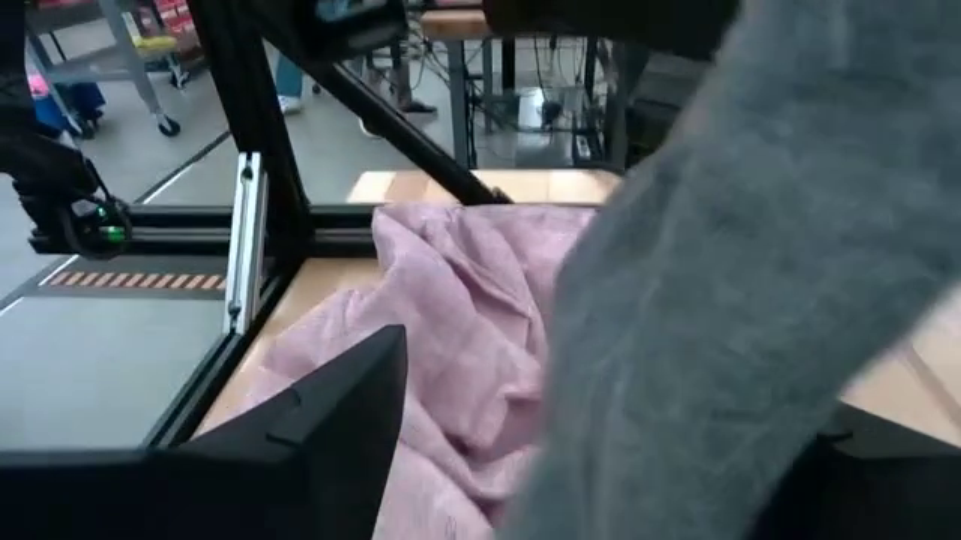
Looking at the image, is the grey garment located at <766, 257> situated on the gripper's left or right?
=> right
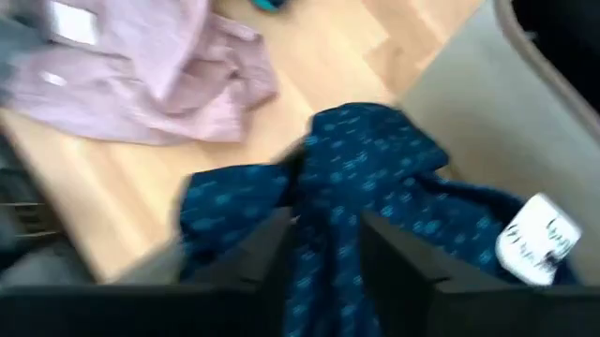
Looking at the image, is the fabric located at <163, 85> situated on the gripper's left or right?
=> left
